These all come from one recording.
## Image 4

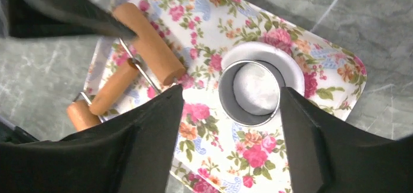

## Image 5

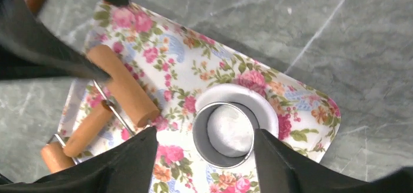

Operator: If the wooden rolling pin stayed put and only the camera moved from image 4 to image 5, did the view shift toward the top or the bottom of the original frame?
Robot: the top
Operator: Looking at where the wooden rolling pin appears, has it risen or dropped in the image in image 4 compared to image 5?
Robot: risen
